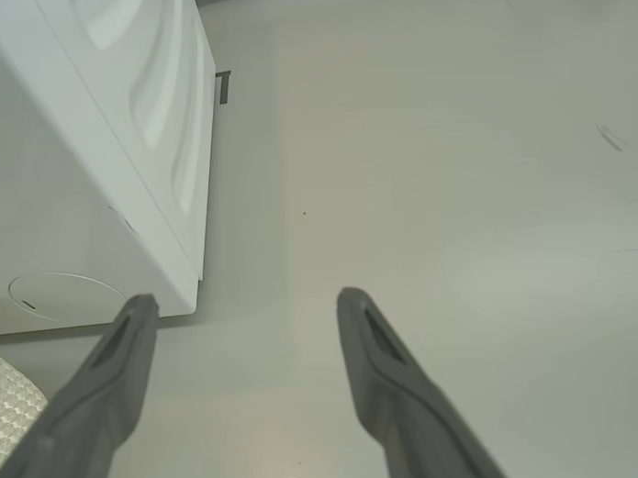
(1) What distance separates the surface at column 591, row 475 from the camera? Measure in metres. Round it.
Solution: about 0.36m
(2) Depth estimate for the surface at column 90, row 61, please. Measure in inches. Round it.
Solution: about 11in
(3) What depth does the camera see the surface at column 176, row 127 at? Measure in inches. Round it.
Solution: about 17in
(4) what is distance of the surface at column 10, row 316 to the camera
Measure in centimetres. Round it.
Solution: about 41cm
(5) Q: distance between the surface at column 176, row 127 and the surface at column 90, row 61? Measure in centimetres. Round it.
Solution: about 16cm
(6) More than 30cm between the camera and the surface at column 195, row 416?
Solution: yes
